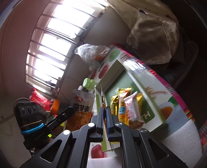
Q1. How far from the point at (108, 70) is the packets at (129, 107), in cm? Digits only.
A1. 18.2

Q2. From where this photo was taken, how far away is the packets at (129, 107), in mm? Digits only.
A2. 134

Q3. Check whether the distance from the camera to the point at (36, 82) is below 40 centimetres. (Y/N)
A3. N.

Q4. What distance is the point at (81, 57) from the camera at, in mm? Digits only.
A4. 489

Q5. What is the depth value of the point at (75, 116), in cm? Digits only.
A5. 15.3

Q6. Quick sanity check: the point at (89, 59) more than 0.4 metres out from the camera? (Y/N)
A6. Y.

